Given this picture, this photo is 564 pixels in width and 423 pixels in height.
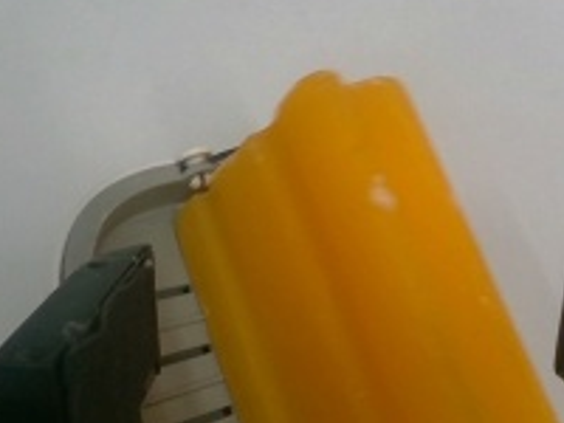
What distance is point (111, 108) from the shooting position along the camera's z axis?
0.21 meters

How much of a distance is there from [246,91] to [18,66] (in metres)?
0.08

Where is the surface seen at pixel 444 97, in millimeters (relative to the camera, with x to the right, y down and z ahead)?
(60, -42, 228)

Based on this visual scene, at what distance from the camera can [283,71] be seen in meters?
0.23

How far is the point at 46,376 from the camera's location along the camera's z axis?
6.6cm

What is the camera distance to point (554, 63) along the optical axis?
9.34 inches

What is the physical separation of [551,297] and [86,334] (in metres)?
0.18

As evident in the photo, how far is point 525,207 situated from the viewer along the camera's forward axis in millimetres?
216

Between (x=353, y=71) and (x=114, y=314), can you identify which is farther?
(x=353, y=71)

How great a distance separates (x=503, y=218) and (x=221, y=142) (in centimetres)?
10.2

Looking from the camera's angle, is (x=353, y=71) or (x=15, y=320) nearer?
(x=15, y=320)

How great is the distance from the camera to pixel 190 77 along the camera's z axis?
0.726 ft

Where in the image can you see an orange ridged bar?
[373, 379]

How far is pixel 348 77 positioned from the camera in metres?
0.23

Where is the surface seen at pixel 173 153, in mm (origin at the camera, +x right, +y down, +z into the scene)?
(-36, -19, 211)

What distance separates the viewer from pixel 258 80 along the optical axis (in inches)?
8.79

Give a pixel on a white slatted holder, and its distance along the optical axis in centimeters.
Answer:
[176, 407], 13.9 centimeters

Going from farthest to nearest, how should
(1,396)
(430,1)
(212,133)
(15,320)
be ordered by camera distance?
(430,1) > (212,133) > (15,320) > (1,396)

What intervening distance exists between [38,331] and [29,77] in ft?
0.54
